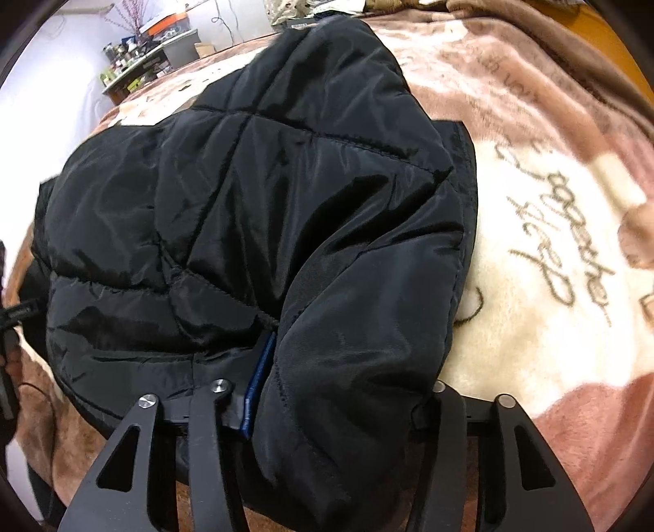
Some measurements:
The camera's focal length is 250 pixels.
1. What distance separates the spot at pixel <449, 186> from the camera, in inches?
3.9
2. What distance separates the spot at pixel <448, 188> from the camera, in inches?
3.9
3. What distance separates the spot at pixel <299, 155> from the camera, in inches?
4.5
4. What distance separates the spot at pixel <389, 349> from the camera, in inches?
2.7
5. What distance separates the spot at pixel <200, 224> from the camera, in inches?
4.7
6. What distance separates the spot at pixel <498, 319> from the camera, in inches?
5.3
